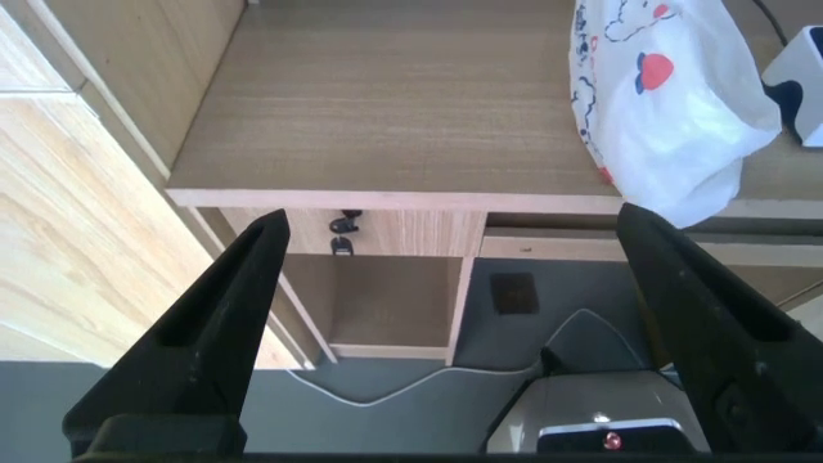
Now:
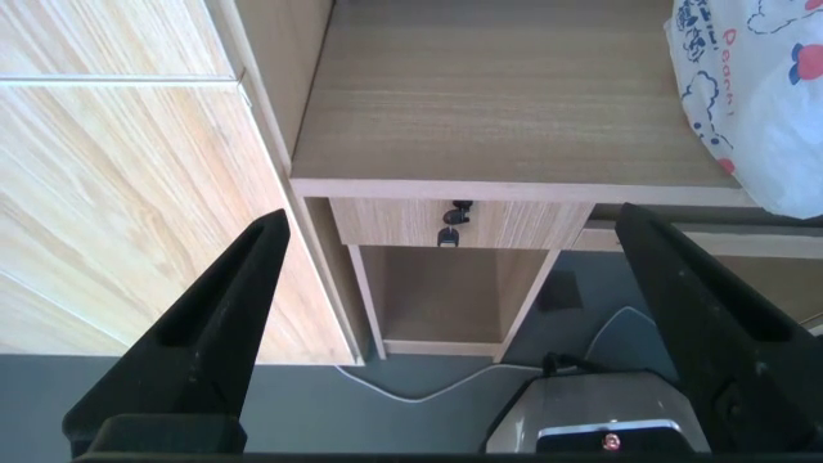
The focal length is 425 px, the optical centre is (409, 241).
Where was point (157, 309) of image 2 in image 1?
[81, 315]
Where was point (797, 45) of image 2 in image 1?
[641, 54]
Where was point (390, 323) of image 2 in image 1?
[337, 327]
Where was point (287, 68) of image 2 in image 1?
[160, 77]
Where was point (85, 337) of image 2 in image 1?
[26, 344]
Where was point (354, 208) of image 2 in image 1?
[246, 217]
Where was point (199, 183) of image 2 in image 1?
[78, 193]
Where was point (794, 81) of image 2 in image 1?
[639, 91]
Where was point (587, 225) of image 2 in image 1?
[486, 233]
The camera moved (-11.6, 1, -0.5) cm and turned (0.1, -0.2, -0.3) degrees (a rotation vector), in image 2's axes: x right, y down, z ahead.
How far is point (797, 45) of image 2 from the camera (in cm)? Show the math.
In image 1: (641, 54)
Lens distortion: small
Without the rotation = (641, 54) rotated by (-0.1, 0.2, 0.3) degrees = (644, 56)
Parallax in x = 644 − 797 = -153 px
Pixels from centre = 644 − 409 = 235 px
Depth = (focal length × move right − pixels from centre × move ahead) ÷ parallax = (425 × (-11.6) − 235 × (-0.5)) ÷ (-153) = (-4930 − (-117.5)) ÷ (-153) = -4812.5 ÷ (-153) = 31.5 cm
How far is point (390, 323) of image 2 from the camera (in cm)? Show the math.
In image 1: (337, 327)
Lens distortion: small
Without the rotation = (337, 327) rotated by (-0.1, 0.2, 0.3) degrees = (338, 327)
Parallax in x = 338 − 390 = -52 px
Pixels from centre = 338 − 409 = -71 px
Depth = (focal length × move right − pixels from centre × move ahead) ÷ parallax = (425 × (-11.6) − (-71) × (-0.5)) ÷ (-52) = (-4930 − 35.5) ÷ (-52) = -4965.5 ÷ (-52) = 95.5 cm
